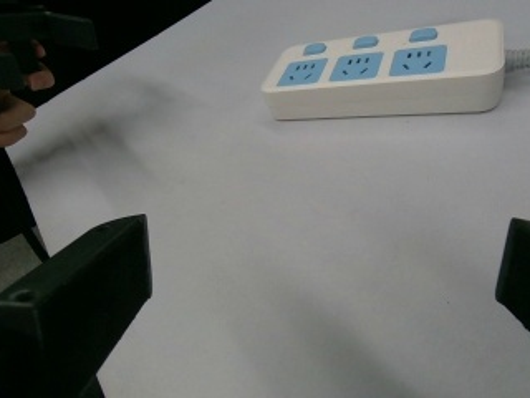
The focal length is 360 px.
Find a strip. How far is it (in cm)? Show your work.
Position in the image: (386, 68)
Endpoints: (264, 93), (506, 62)
Apparent span = √((506 − 264)² + (93 − 62)²) = 244 px
Real span ≈ 15.9 cm
Depth = focal length × real span / apparent span = 360 × 15.9 / 244 = 23.5 cm
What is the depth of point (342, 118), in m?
0.272
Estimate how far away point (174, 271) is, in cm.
22.7
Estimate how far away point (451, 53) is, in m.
0.232
